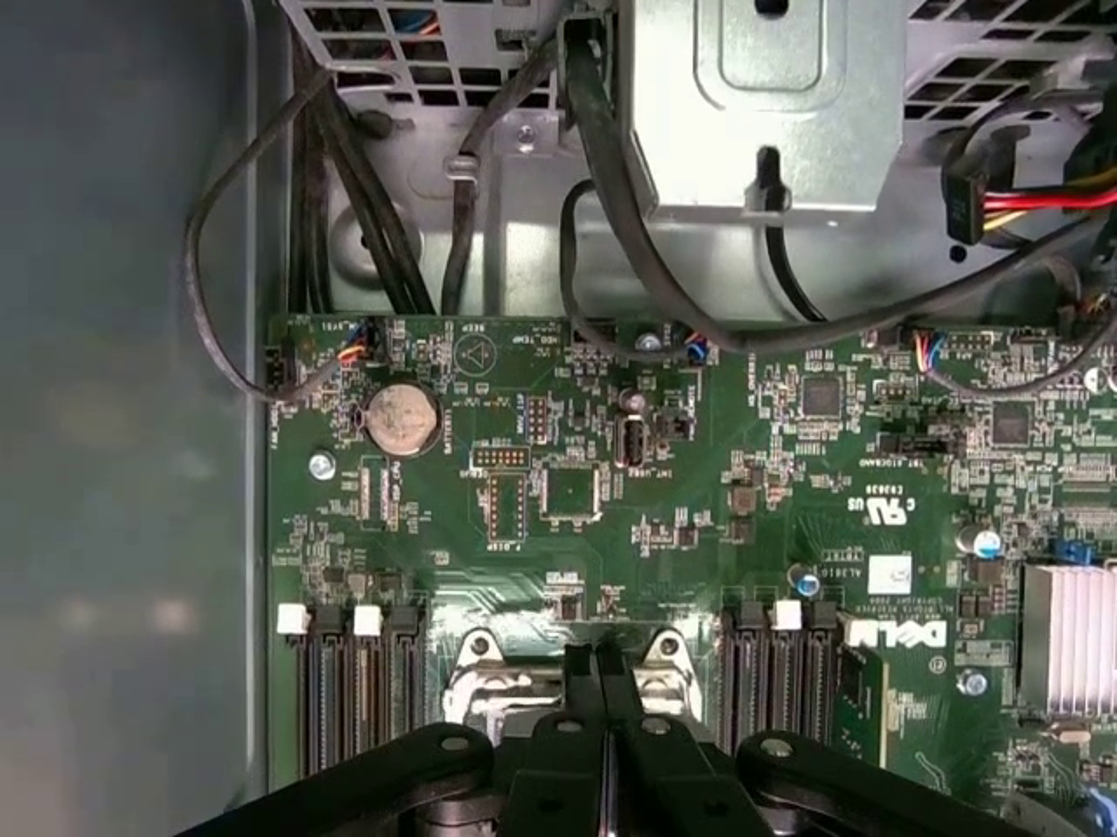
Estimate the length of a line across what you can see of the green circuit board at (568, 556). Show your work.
True size ≈ 22.5 cm
Endpoints: (270, 546), (1022, 572)
Apparent size = √((1022 - 270)² + (572 - 546)²) = 752 px
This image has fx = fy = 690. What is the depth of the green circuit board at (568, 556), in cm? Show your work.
Distance = focal length × true size / apparent size = 690 × 22.5 / 752 = 20.6 cm
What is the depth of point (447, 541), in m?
0.203
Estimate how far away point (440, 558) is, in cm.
20.3
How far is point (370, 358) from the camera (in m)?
0.187
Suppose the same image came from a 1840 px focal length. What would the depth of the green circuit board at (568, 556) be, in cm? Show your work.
Distance = focal length × true size / apparent size = 1840 × 22.5 / 752 = 55.1 cm
